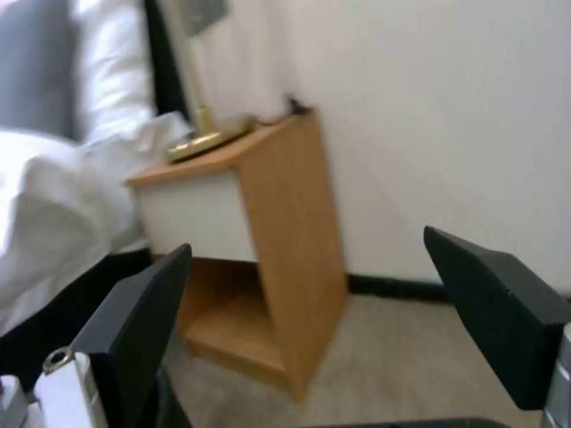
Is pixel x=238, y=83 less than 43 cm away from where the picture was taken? Nope
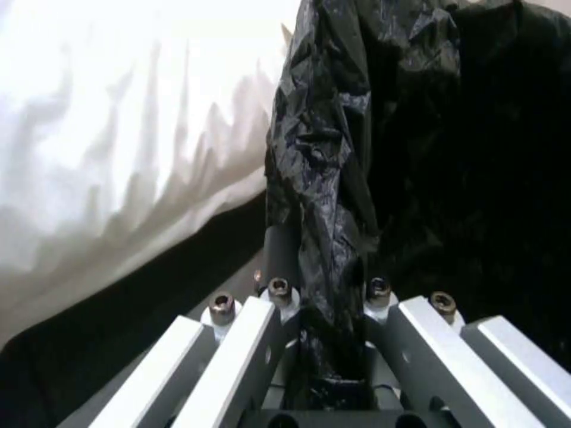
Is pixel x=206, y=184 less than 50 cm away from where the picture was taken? Yep
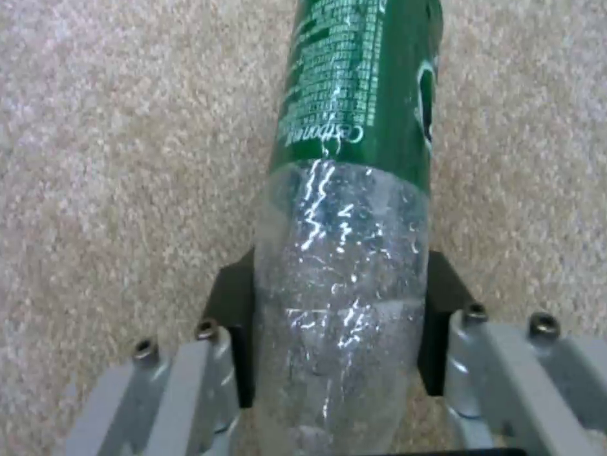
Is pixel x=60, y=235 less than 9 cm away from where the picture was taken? Nope
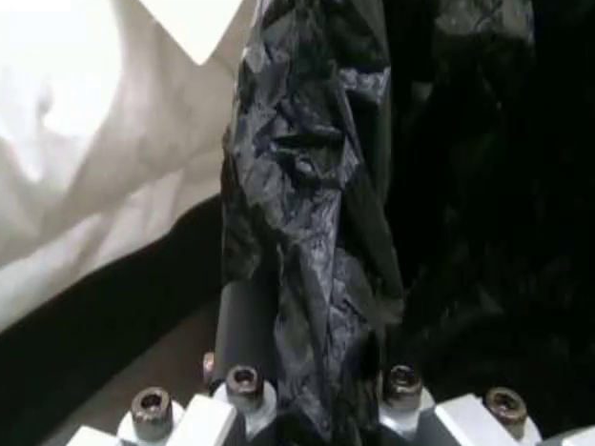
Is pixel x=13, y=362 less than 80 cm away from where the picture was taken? Yep
